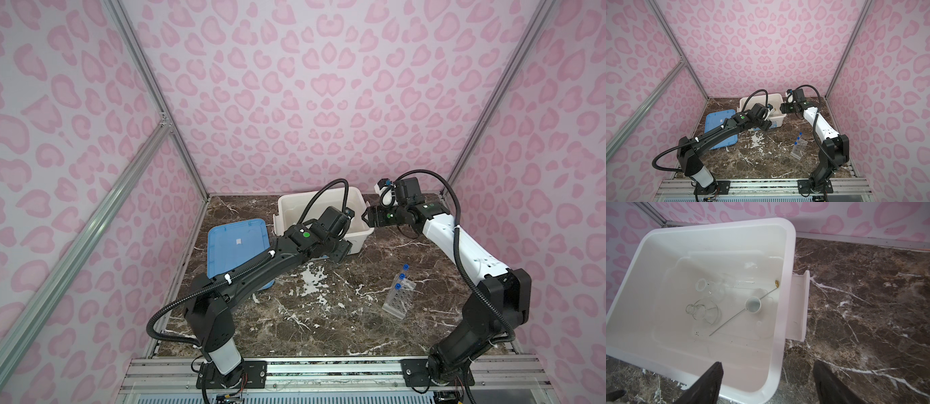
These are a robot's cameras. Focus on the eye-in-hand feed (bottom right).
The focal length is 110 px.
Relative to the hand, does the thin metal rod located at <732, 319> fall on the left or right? left
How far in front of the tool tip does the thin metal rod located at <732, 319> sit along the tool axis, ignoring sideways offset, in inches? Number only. 8.7
